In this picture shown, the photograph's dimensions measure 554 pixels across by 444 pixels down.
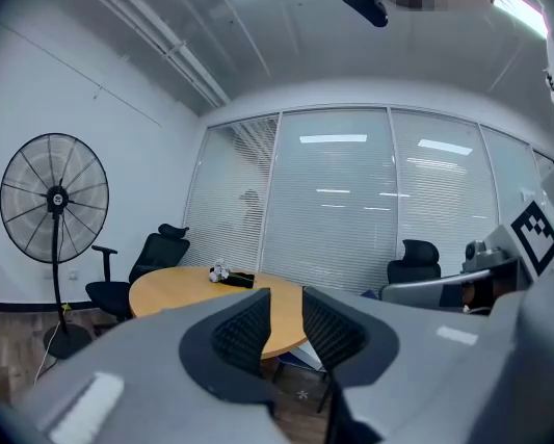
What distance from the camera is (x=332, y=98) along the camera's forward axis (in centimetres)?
131.8

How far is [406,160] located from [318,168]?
793 millimetres

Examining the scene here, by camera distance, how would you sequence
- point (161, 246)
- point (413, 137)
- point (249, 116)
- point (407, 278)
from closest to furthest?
point (407, 278) < point (413, 137) < point (161, 246) < point (249, 116)

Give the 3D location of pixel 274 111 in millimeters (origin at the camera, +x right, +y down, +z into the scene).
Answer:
(-34, -1234, 1512)

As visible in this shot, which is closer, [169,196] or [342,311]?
[342,311]

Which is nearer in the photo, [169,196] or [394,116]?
[394,116]

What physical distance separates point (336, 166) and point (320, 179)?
17.8 centimetres

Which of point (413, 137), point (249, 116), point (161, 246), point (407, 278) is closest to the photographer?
point (407, 278)

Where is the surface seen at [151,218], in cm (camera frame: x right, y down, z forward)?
(-141.5, -1.5, 150.3)

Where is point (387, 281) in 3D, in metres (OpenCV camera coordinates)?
(0.829, 0.465, 1.002)

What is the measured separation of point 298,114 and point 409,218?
145.5 centimetres

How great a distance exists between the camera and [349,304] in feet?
0.22

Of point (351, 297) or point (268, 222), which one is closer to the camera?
point (351, 297)

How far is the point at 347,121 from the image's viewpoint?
49.13 inches

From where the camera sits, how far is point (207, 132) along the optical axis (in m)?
1.89

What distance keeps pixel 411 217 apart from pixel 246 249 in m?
1.42

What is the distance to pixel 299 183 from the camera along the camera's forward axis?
4.401ft

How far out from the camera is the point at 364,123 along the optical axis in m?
1.19

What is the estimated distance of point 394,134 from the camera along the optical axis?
107.5 cm

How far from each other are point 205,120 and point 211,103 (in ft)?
0.85

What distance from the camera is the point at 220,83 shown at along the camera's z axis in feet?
6.20

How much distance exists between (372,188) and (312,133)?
30.54 inches

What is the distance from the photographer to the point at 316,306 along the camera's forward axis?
87 millimetres
